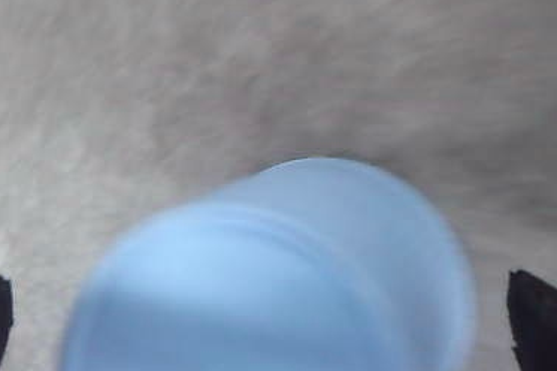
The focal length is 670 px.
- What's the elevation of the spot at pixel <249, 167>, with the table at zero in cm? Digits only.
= 0.0
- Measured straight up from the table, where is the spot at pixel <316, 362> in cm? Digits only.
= 10.8
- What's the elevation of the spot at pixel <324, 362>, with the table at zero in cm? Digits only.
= 10.8
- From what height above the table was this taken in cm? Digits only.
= 21.0
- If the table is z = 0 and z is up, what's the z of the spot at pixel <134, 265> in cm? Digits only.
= 10.7
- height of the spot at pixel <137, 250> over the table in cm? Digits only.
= 10.7
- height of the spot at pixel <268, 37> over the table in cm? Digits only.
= 0.0
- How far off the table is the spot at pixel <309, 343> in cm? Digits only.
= 10.8
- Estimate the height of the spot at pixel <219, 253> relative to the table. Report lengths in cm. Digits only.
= 10.8
